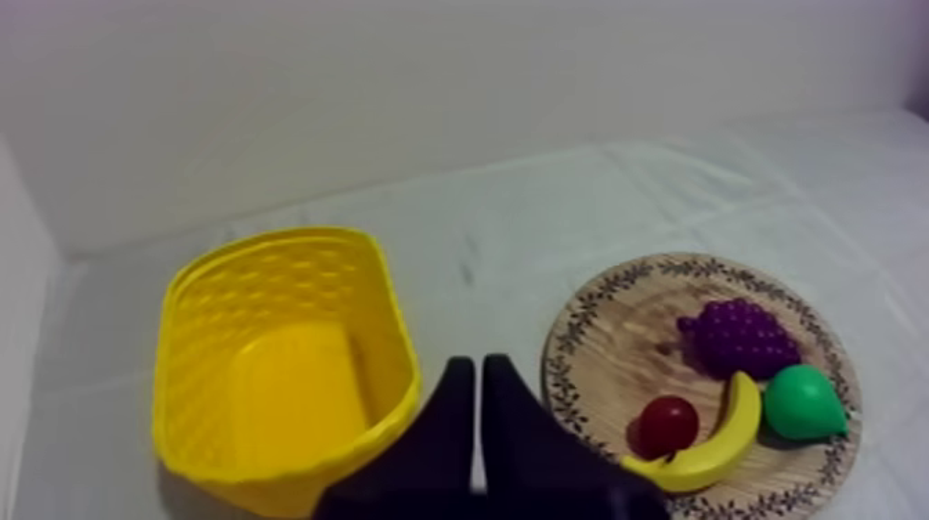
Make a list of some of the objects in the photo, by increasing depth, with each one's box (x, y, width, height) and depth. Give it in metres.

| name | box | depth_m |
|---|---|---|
| yellow toy banana | [621, 372, 141, 120] | 0.360 |
| green toy fruit | [763, 365, 84, 75] | 0.376 |
| red toy fruit | [639, 396, 61, 63] | 0.385 |
| purple toy grapes | [676, 299, 124, 81] | 0.439 |
| yellow plastic basket | [152, 228, 268, 289] | 0.487 |
| round wooden plate | [542, 253, 319, 267] | 0.495 |

